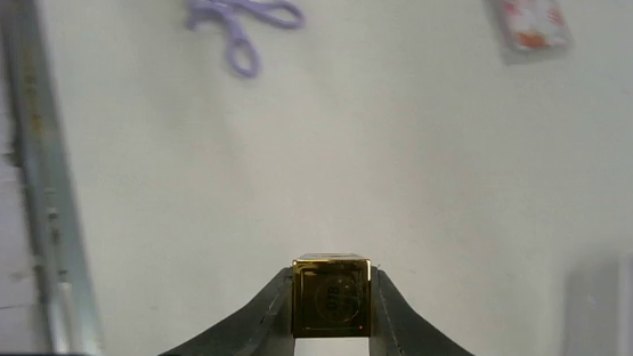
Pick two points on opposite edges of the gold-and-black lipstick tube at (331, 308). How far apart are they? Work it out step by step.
True size ≈ 2.3 cm
Edge pixels: (331, 256), (331, 337)
Size in the image = 337 - 256 = 81 px
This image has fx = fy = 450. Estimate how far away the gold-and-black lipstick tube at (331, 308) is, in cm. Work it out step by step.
Distance from the camera = focal length * true size / size in the image = 450 * 2.3 / 81 = 12.8 cm
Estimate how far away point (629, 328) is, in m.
0.32
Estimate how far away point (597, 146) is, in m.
0.40
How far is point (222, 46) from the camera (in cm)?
38.9
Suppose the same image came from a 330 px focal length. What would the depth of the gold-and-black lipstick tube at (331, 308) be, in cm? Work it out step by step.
Distance from the camera = focal length * true size / size in the image = 330 * 2.3 / 81 = 9.4 cm
